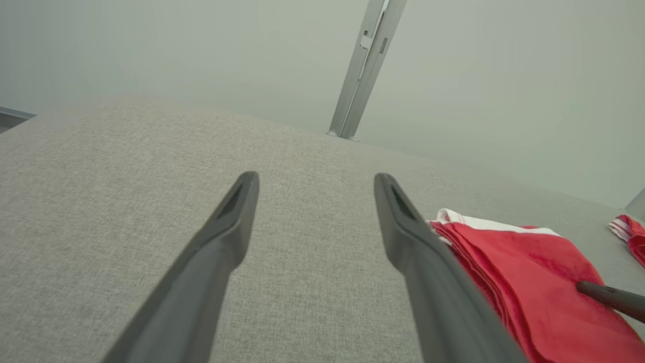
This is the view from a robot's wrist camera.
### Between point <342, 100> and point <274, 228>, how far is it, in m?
roughly 0.551 m

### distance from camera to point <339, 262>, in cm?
About 24.6 cm from the camera.

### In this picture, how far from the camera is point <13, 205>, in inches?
The depth is 8.1 in.

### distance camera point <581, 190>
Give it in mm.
Point <581, 190> sits about 910 mm away.

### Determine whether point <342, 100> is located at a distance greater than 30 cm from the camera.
yes

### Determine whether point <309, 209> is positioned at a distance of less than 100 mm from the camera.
no

